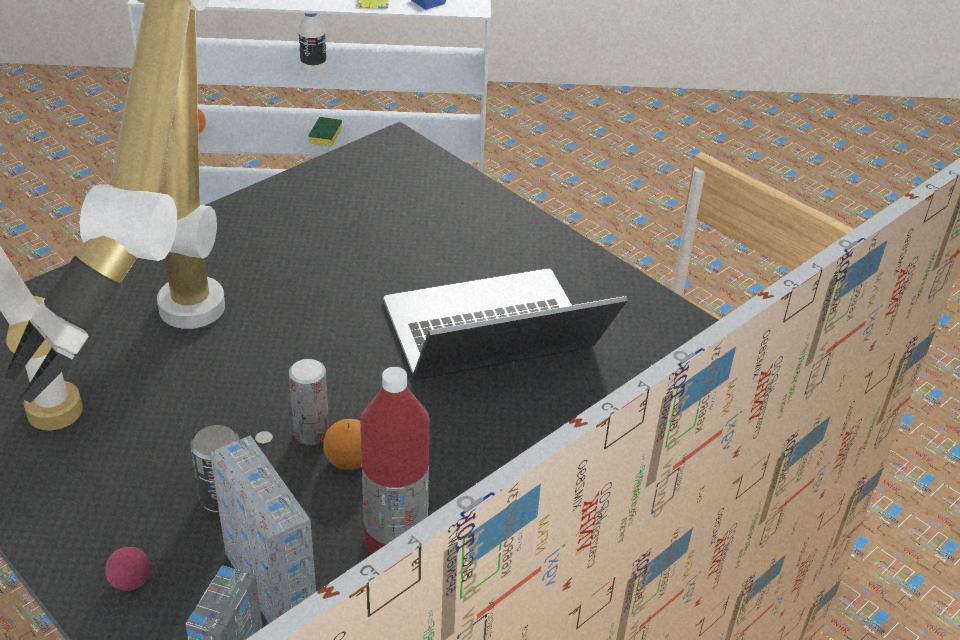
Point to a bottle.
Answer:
(394, 461)

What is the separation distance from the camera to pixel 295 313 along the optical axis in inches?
79.36

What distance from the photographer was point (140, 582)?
5.083 ft

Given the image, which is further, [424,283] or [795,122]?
[795,122]

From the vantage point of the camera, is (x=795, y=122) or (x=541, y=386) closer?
(x=541, y=386)

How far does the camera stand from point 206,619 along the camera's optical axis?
51.96 inches

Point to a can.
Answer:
(309, 401)

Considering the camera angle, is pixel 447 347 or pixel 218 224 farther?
pixel 218 224

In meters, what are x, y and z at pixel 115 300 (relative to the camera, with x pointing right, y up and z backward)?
(-0.622, 0.033, -2.023)

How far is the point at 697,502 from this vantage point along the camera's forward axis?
1401mm

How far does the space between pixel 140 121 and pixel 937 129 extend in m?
3.589

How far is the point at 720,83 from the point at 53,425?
3.345m

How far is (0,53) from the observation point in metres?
4.468

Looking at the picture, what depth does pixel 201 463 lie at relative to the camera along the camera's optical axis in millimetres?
1603

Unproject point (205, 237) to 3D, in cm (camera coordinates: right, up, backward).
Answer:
(-43.9, 13.2, -189.6)

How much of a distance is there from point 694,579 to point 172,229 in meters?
0.809

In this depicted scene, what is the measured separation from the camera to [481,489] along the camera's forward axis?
1.040 meters

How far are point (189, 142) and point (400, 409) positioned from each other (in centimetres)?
62.6

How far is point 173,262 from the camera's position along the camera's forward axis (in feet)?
6.270
